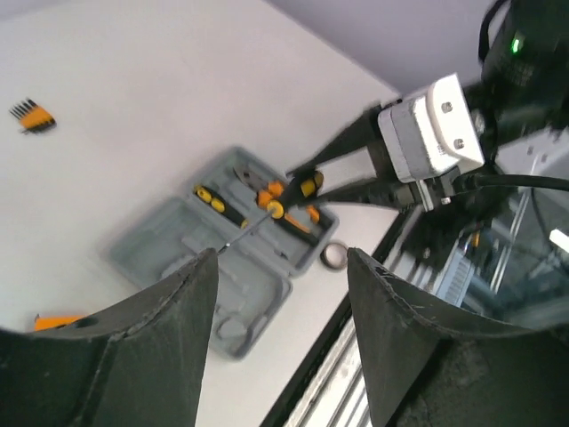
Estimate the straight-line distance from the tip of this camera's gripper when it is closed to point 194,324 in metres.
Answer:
0.05

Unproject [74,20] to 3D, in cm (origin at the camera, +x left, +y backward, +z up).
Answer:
(37.3, -59.9, 33.8)

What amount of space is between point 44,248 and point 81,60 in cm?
33.4

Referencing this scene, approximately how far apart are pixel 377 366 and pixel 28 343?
0.09 meters

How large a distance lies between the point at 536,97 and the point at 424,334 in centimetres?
22.5

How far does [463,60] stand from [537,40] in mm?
595

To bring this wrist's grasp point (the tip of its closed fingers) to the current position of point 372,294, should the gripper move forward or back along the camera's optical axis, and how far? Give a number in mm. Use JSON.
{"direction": "back", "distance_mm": 44}

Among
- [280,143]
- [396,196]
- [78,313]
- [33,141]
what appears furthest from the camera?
[280,143]

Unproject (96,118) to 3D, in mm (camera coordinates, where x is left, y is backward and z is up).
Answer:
(284, -510, 142)

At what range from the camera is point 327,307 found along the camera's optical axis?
0.46 meters

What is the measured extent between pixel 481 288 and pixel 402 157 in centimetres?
47.5

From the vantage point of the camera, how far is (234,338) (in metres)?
0.40

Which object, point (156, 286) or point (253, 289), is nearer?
point (156, 286)

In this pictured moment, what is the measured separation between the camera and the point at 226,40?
2.236 feet

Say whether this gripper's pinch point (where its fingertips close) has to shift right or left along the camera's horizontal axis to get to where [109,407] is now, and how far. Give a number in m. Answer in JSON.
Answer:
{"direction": "left", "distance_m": 0.030}

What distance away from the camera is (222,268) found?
436mm

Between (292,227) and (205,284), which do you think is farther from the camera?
(292,227)

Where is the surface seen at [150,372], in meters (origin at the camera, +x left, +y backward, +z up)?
(0.030, -0.075, -0.035)

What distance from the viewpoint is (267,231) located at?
47.9cm

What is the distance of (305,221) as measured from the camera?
502 millimetres

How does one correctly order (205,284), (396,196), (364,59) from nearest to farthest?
(205,284), (396,196), (364,59)

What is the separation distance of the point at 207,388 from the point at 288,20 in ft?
2.47

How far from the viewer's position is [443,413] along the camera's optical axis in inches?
2.58

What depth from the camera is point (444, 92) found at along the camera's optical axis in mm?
168

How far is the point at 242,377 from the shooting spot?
15.39 inches

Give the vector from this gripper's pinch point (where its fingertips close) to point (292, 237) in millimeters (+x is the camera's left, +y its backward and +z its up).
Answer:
(-10, -343, -14)

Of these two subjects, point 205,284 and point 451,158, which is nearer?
point 205,284
